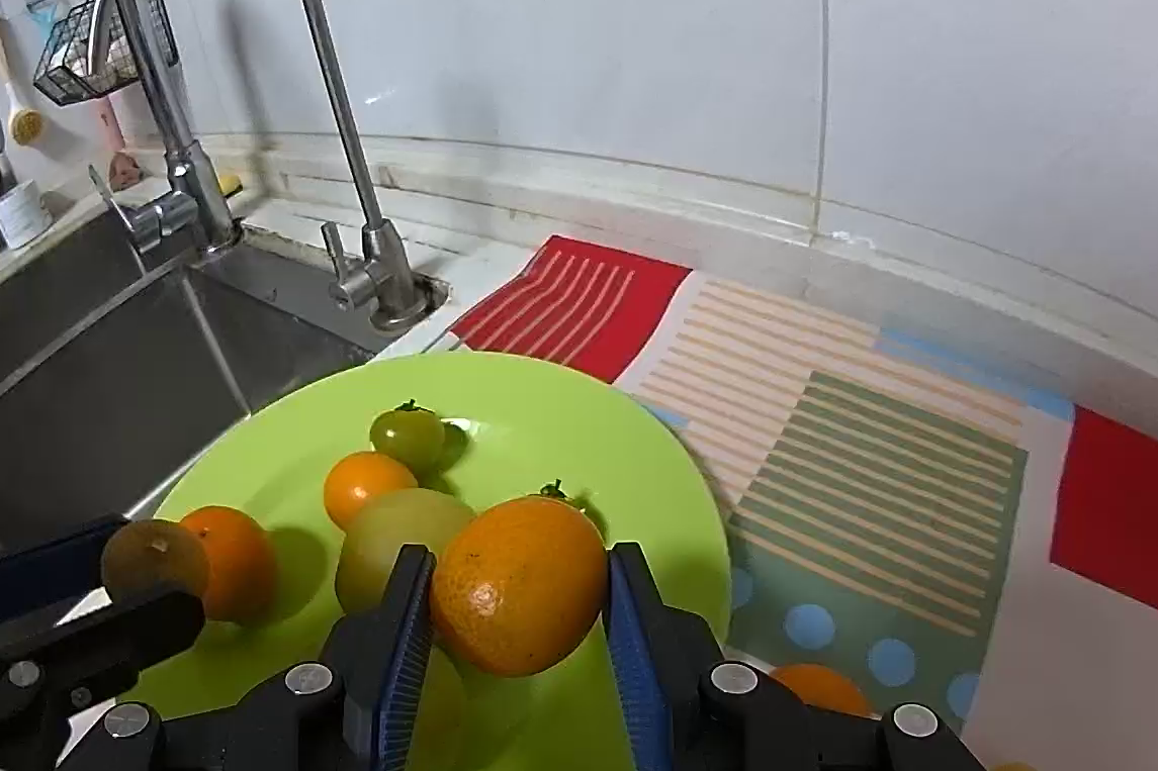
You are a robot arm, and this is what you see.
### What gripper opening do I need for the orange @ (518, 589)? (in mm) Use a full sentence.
To fit around the orange @ (518, 589), the fingers should spread 30 millimetres.

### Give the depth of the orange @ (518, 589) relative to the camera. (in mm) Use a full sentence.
The orange @ (518, 589) sits 102 millimetres from the camera.

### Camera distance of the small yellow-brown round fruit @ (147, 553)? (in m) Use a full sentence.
The small yellow-brown round fruit @ (147, 553) appears at a camera distance of 0.126 metres.

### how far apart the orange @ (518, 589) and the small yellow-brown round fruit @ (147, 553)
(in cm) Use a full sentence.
As the crow flies, the orange @ (518, 589) to the small yellow-brown round fruit @ (147, 553) is 9.1 centimetres.

